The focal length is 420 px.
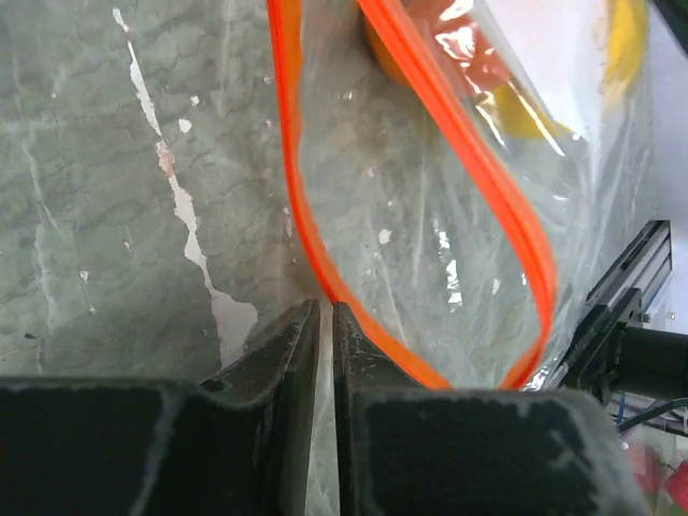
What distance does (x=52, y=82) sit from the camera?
0.104 m

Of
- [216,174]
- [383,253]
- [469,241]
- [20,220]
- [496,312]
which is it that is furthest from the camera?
[496,312]

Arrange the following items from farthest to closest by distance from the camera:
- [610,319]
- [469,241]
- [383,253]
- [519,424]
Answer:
[610,319], [469,241], [383,253], [519,424]

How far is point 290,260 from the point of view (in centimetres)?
15.6

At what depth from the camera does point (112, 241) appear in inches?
4.53

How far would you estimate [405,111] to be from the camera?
0.642 ft

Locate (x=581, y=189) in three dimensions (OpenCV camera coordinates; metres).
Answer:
(0.200, -0.060, 0.350)

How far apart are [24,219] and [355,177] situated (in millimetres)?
114

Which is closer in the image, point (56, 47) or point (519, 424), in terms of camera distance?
point (519, 424)

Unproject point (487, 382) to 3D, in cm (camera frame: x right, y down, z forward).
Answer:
(8.9, 7.5, 25.8)

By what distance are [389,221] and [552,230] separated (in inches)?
7.31

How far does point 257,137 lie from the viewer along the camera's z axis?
0.144 m

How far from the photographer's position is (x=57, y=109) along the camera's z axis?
0.105m

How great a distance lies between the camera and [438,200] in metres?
0.216

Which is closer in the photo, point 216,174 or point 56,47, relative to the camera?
point 56,47

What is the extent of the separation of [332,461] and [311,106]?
0.468 ft

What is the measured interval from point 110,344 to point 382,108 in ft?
0.460

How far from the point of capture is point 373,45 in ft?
0.581

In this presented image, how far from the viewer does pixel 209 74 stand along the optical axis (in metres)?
0.131

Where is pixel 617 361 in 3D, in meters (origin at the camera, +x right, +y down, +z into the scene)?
(0.252, 0.093, 0.382)

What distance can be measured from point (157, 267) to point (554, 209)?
293mm

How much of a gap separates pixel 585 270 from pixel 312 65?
12.77 inches

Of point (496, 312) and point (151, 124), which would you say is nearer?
point (151, 124)
